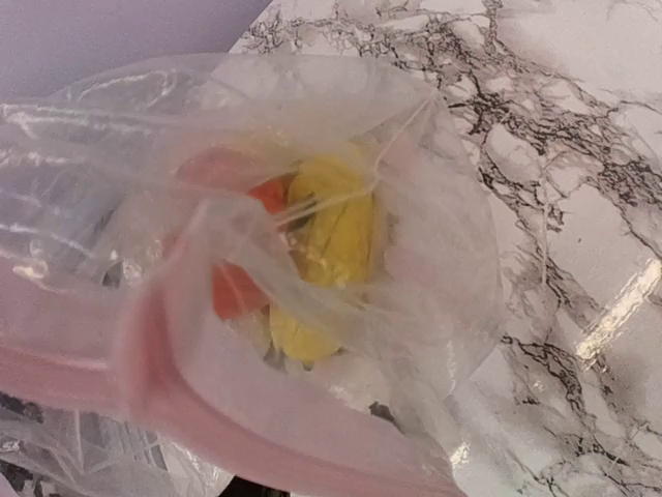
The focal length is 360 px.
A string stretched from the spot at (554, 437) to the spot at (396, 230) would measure 130 millimeters.
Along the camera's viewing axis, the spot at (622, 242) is 122 millimeters out.
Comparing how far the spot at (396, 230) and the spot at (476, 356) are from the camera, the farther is the spot at (396, 230).
